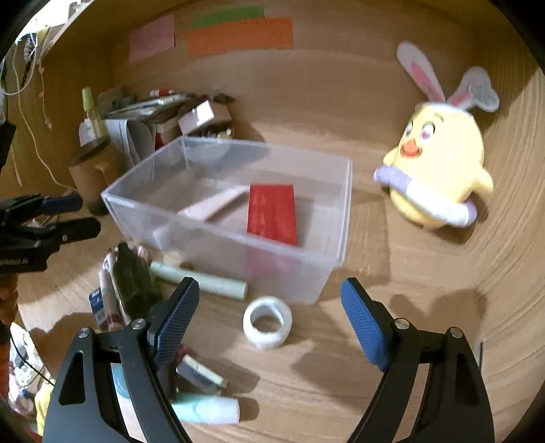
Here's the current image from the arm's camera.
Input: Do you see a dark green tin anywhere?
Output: no
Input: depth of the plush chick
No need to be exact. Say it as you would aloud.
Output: one hundred seventy-six millimetres
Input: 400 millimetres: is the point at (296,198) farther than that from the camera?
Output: no
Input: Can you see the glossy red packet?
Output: yes
